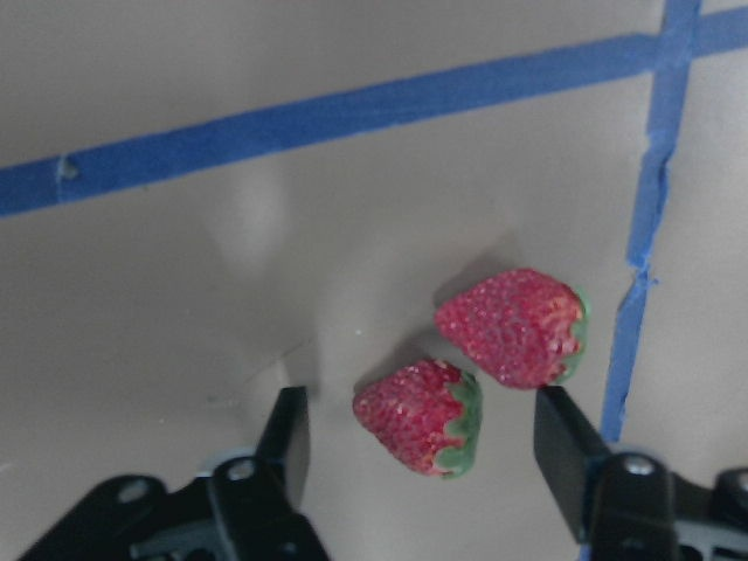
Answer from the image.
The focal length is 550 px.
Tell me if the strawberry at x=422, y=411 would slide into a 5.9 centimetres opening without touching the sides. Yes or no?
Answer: Yes
